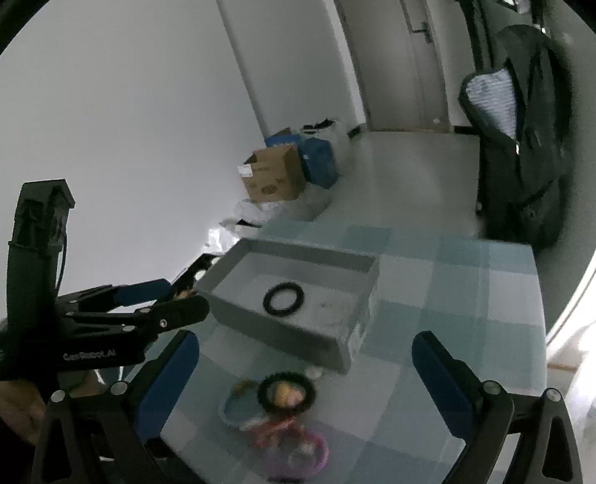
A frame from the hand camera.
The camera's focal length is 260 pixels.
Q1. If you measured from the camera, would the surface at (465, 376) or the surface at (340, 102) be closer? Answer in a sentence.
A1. The surface at (465, 376) is closer to the camera.

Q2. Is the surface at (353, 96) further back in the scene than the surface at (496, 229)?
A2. yes

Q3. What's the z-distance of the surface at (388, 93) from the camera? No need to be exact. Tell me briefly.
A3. 204 centimeters or so.

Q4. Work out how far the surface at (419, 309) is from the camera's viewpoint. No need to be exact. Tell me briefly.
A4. 24 centimeters, roughly.

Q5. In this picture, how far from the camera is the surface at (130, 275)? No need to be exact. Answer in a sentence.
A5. It's about 89 centimeters away.

